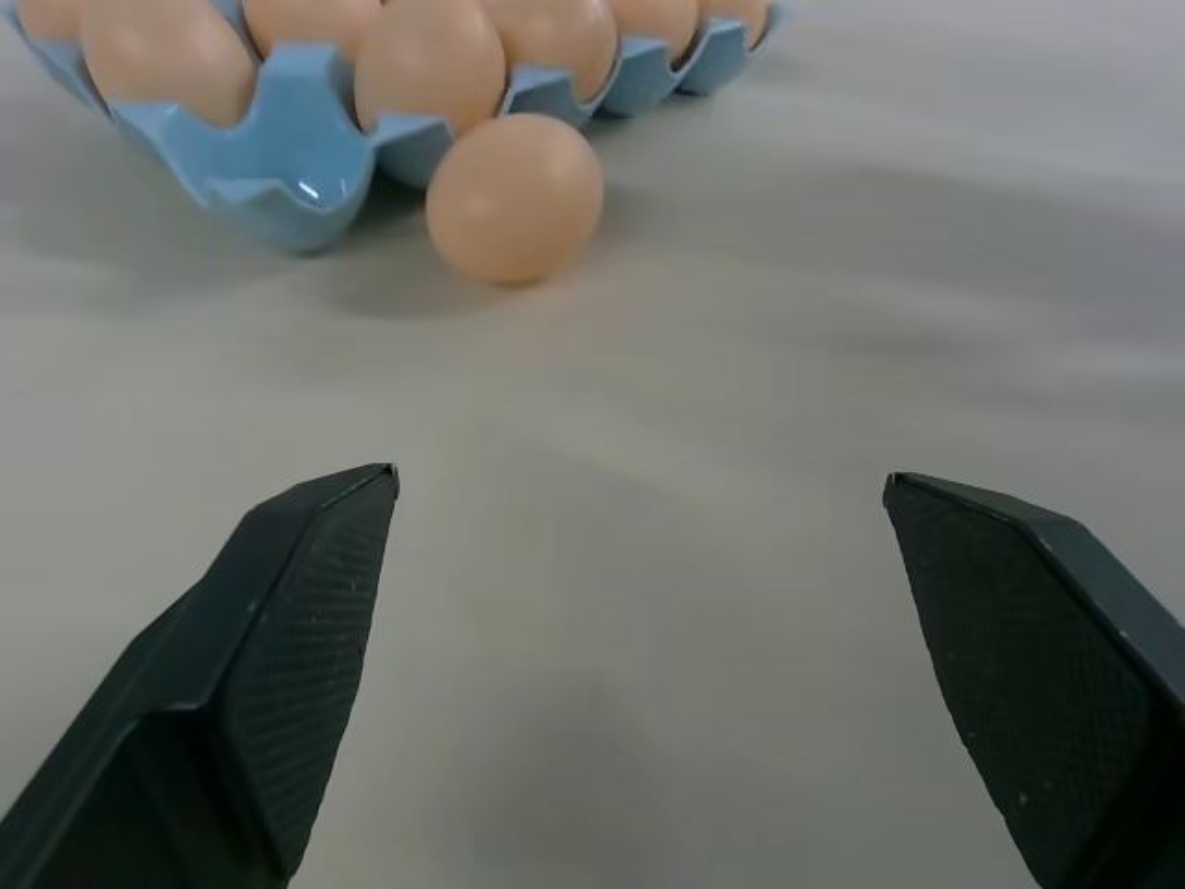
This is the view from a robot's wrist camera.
What width must the gripper clear to close on the tan egg @ x=515, y=193? Answer: It measures about 39 millimeters.
